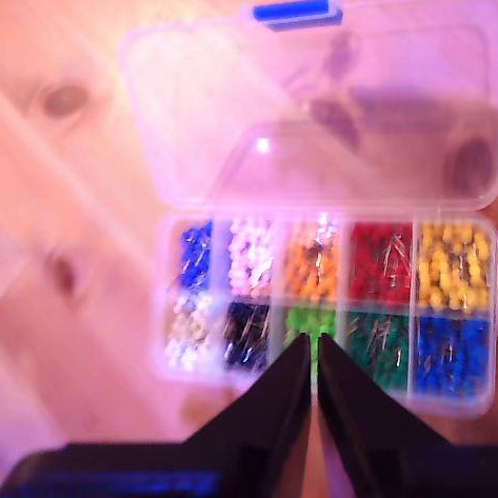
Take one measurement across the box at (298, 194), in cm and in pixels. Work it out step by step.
True span ≈ 13.6 cm
Endpoints: (157, 188), (486, 204)
Span in pixels = √((486 − 157)² + (204 − 188)²) = 329 px
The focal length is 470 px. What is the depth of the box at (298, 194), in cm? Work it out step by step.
Distance = focal length × true span ÷ span in pixels = 470 × 13.6 ÷ 329 = 19.4 cm
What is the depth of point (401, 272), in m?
0.17
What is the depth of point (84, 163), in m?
0.22
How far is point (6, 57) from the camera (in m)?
0.24
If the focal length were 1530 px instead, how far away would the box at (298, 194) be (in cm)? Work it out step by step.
Distance = focal length × true span ÷ span in pixels = 1530 × 13.6 ÷ 329 = 63.2 cm
